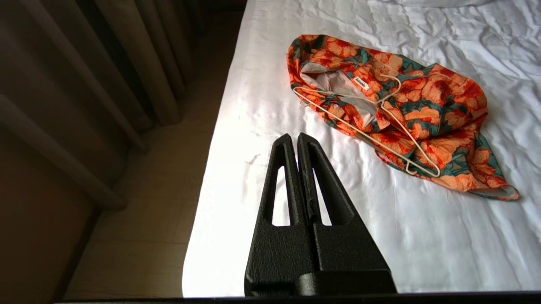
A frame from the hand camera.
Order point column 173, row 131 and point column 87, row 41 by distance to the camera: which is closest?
Point column 87, row 41
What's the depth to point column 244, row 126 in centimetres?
Approximately 70.5 cm
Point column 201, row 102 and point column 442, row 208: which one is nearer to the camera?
Point column 442, row 208
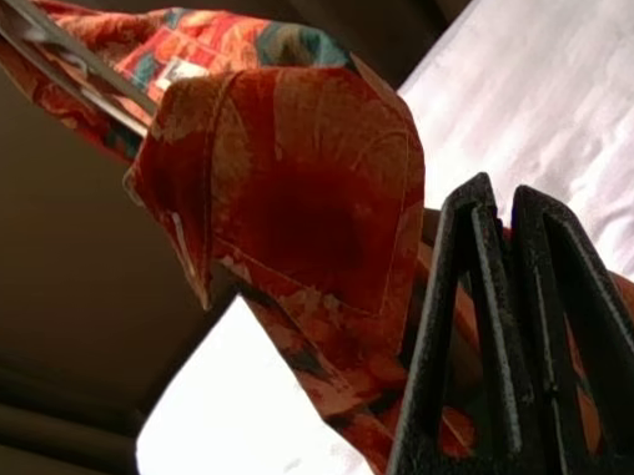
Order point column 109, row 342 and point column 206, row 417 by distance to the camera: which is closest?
Point column 206, row 417
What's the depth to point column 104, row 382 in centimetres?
Approximately 193.0 cm
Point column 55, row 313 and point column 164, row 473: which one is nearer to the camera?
Point column 164, row 473
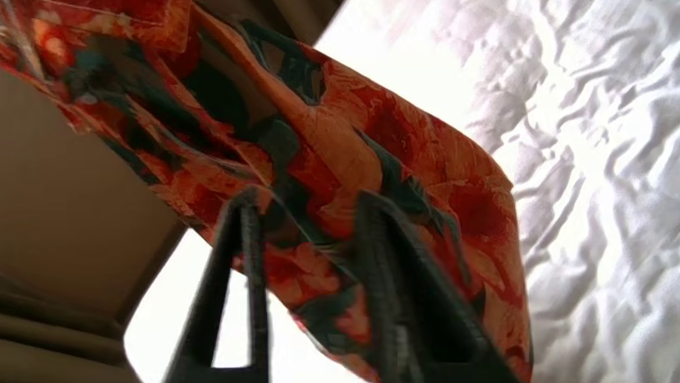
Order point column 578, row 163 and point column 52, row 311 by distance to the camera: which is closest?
Point column 578, row 163
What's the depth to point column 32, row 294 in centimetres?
Approximately 150.4 cm
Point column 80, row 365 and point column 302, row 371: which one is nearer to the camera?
Point column 302, row 371
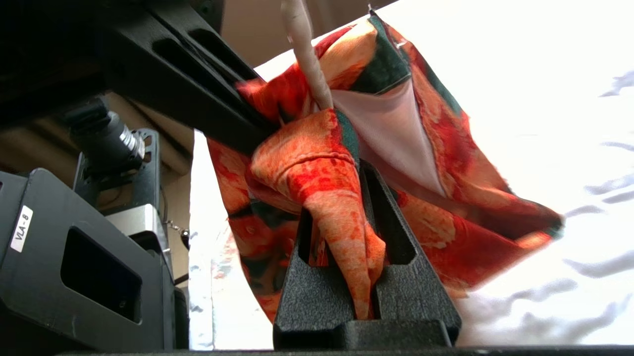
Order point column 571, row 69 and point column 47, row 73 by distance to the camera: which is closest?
Point column 47, row 73
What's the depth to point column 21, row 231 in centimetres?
Approximately 24.5 cm
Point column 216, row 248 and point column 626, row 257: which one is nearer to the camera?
Point column 626, row 257
